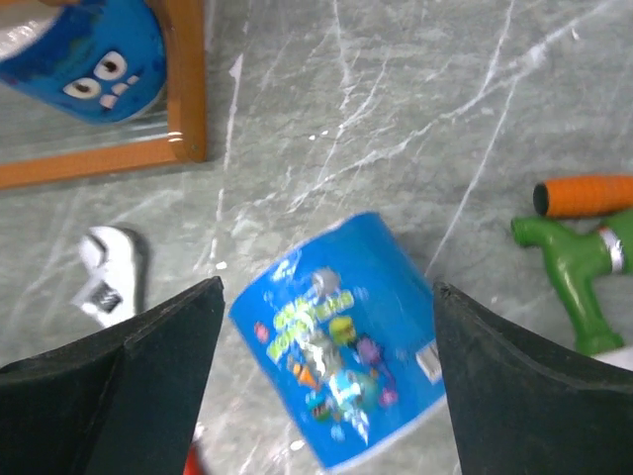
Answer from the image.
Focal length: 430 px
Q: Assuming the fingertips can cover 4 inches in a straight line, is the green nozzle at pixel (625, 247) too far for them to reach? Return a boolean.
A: True
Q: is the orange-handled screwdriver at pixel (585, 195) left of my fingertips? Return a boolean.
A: False
